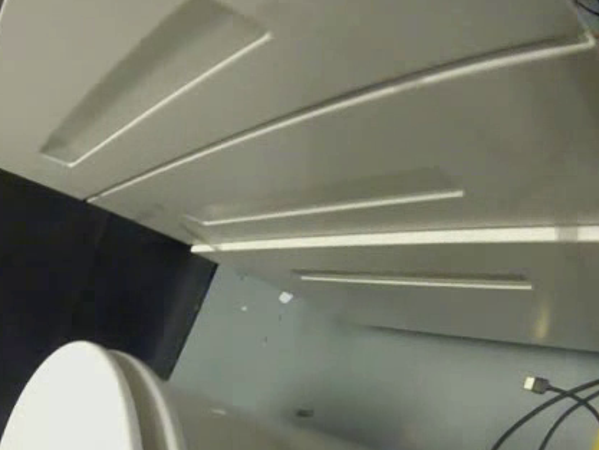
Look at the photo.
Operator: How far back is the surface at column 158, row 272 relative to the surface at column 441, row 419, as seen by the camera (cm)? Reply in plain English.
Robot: 59.0 cm behind.
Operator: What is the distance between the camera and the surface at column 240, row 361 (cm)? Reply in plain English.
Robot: Estimated at 83.9 cm.
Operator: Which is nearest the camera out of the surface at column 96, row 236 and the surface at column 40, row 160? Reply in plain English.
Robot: Should be the surface at column 40, row 160.
